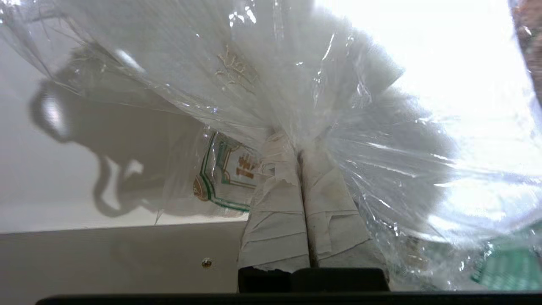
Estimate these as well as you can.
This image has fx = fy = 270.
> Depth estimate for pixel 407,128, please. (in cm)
14.6 centimetres
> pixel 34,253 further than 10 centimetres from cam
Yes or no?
yes
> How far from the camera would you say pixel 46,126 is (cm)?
16.6 centimetres
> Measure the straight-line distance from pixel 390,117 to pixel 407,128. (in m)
0.011 metres
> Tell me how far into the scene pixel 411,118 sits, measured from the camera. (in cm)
14.7 centimetres
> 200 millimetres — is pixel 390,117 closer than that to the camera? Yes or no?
yes
